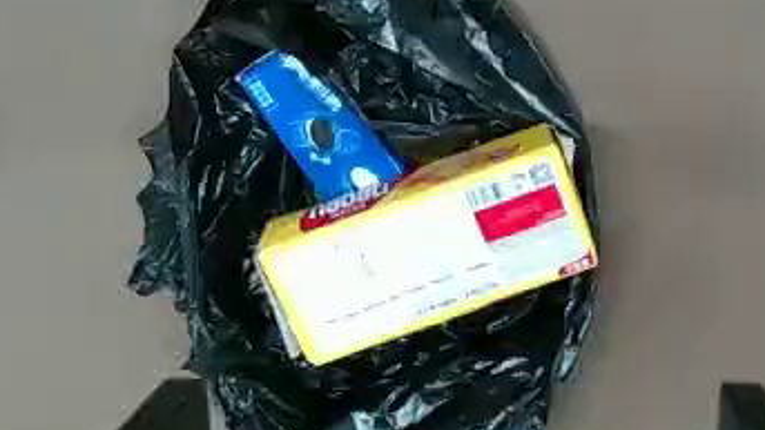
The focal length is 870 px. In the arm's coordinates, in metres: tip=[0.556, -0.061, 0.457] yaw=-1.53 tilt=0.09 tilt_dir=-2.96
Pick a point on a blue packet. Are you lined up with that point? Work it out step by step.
Blue packet: at (320, 125)
Where the gripper would land: (504, 56)
Error right in the picture ≈ -0.118 m
Error up in the picture ≈ -0.040 m
Picture right, in the arm's axes = (cos(yaw), sin(yaw)) = (cos(-1.53), sin(-1.53)) = (0.041, -0.999)
Picture up, in the arm's axes = (-sin(yaw), cos(yaw)) = (0.999, 0.041)
Move = error right × picture right + error up × picture up = -0.118 × (0.041, -0.999) + (-0.040) × (0.999, 0.041) = (-0.045, 0.116) m
New position = tip + move = (0.556, -0.061) + (-0.045, 0.116) = (0.511, 0.055) m
Distance to move = √((-0.045)² + 0.116²) = 0.124 m
Lined up (within 0.02 m)? 0.124 ≥ 0.02, so no
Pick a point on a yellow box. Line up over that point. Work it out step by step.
Yellow box: at (369, 268)
Where the gripper would land: (504, 56)
Error right in the picture ≈ -0.086 m
Error up in the picture ≈ -0.128 m
Picture right, in the arm's axes = (cos(yaw), sin(yaw)) = (cos(-1.53), sin(-1.53)) = (0.041, -0.999)
Picture up, in the arm's axes = (-sin(yaw), cos(yaw)) = (0.999, 0.041)
Move = error right × picture right + error up × picture up = -0.086 × (0.041, -0.999) + (-0.128) × (0.999, 0.041) = (-0.131, 0.081) m
New position = tip + move = (0.556, -0.061) + (-0.131, 0.081) = (0.425, 0.020) m
Distance to move = √((-0.131)² + 0.081²) = 0.154 m
Lined up before moving (within 0.02 m)? 0.154 ≥ 0.02, so no
